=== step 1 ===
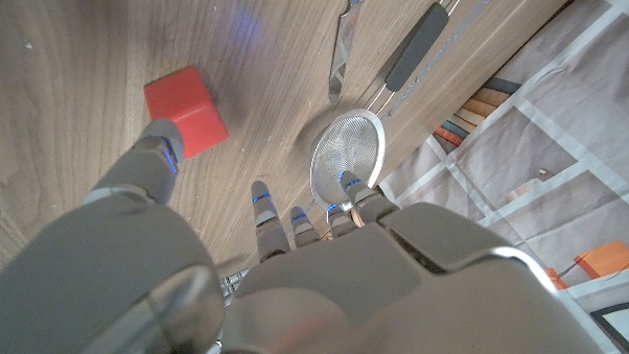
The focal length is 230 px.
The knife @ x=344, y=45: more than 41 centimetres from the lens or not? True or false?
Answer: False
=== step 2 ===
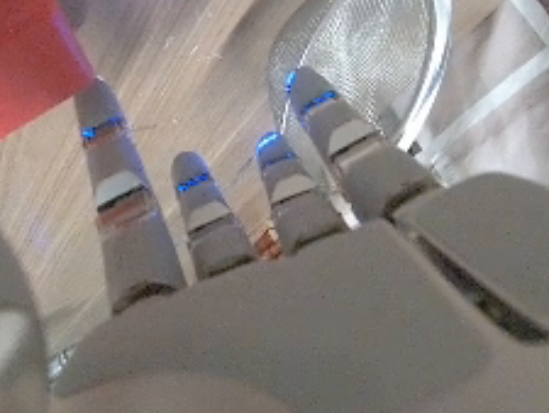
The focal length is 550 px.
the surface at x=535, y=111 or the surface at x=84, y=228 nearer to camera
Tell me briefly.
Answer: Going with the surface at x=84, y=228.
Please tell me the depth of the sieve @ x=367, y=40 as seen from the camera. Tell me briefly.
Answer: About 31.3 centimetres from the camera.
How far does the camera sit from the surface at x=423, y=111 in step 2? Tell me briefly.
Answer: The depth is 35.0 centimetres.
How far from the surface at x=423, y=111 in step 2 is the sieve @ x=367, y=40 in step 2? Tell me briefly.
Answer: The distance is about 6.3 centimetres.
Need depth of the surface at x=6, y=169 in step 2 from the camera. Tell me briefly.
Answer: Depth: 25.2 centimetres.
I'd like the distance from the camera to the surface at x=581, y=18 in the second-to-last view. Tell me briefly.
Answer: Looks like 40.1 centimetres.
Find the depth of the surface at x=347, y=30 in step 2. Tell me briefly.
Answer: Roughly 30.1 centimetres from the viewpoint.
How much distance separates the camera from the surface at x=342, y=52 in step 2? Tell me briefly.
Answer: Its depth is about 31.2 centimetres.
